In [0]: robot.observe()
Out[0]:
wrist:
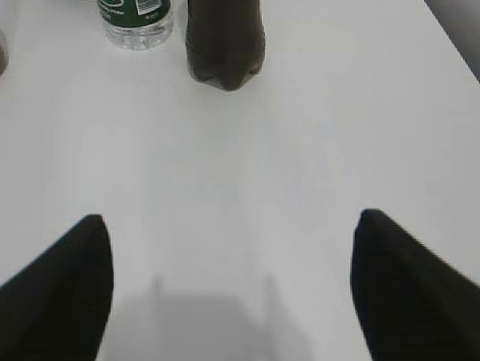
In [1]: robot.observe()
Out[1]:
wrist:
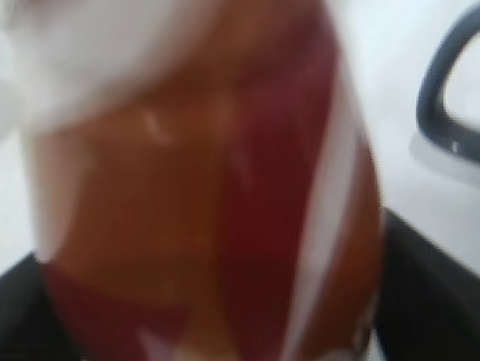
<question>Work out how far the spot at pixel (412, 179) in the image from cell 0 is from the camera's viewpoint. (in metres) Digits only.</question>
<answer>0.356</answer>
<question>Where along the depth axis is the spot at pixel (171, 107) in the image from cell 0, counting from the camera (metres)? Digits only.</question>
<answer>0.389</answer>
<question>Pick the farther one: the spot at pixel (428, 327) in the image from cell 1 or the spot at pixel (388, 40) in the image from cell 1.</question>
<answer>spot at pixel (388, 40) in the image from cell 1</answer>
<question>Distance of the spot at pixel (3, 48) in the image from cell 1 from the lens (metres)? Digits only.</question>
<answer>0.284</answer>
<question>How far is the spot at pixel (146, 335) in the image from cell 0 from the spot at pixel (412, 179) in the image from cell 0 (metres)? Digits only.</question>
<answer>0.207</answer>
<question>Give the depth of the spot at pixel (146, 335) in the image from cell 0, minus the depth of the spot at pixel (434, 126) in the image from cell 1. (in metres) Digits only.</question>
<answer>0.116</answer>
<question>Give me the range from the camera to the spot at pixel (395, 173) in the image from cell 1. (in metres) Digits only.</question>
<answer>0.185</answer>
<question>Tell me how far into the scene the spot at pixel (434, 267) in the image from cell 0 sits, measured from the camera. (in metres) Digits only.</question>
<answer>0.092</answer>
